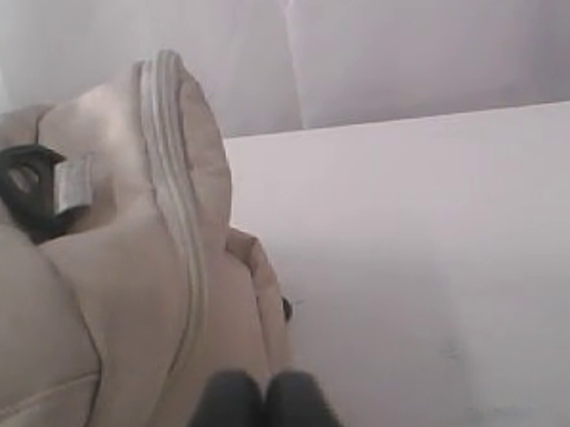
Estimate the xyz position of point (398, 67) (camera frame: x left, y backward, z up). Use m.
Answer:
(-0.095, -0.788, 0.121)

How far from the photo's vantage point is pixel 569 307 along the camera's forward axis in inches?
19.71

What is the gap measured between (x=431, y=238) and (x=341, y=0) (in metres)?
0.257

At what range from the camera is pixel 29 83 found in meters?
0.770

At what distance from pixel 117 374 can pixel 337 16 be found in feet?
1.827

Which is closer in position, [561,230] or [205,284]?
[205,284]

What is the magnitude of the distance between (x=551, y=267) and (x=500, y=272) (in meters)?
0.029

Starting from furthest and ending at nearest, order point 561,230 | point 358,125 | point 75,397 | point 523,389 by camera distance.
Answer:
point 358,125
point 561,230
point 523,389
point 75,397

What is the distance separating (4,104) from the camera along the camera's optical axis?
774 millimetres

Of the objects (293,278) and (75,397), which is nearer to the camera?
(75,397)

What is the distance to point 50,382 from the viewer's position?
23.7 centimetres

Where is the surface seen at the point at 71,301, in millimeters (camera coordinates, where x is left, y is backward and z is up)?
(57, -249, -23)

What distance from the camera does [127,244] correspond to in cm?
27.2

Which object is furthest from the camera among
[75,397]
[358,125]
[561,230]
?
[358,125]

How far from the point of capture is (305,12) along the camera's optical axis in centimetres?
75.9

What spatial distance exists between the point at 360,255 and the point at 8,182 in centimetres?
30.6

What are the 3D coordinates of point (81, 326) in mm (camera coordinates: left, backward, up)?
(54, -247, -30)

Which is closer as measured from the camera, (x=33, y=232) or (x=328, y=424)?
(x=328, y=424)

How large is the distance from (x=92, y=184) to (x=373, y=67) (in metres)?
0.509

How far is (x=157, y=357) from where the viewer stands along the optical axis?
261mm

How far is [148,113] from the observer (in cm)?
31.9

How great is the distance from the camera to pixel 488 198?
2.052ft

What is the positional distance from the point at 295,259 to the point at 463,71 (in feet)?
0.984
